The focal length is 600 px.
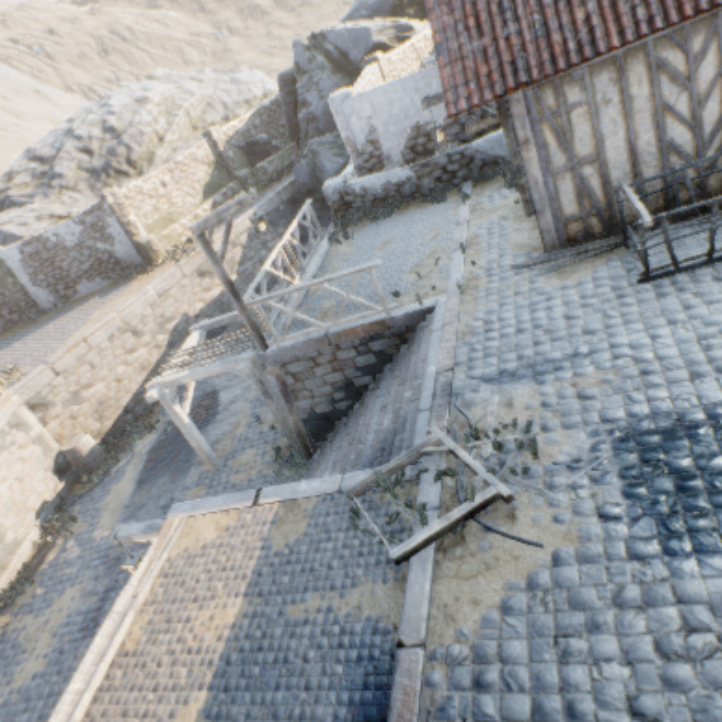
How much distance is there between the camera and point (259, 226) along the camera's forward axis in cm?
1245

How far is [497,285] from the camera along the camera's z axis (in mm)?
11136

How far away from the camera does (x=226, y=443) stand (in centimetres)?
1705

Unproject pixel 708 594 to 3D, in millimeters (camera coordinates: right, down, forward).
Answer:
(2925, 1992, 5028)

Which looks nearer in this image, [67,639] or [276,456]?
[67,639]

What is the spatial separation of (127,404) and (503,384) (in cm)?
1609

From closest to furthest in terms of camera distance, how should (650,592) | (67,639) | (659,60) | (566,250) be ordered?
(650,592) → (659,60) → (566,250) → (67,639)

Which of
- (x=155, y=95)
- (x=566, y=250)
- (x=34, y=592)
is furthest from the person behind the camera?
(x=155, y=95)

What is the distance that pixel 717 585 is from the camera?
5066mm

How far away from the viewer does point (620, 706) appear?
454cm

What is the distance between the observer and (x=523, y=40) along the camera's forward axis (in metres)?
9.76

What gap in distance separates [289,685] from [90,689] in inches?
106

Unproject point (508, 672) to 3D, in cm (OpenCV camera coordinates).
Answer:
(129, 275, 508)

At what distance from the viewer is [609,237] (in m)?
10.8

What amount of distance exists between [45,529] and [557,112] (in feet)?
55.8

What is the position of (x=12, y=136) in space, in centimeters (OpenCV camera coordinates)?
(-3666, -2324, 6284)

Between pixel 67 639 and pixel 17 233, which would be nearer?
pixel 67 639

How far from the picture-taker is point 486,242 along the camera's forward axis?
42.4ft

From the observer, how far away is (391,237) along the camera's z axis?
1564cm

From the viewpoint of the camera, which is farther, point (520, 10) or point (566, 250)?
point (566, 250)

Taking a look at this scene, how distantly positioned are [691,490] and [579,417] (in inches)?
66.1

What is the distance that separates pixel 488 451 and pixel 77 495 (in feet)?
50.0

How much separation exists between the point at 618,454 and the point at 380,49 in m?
22.9
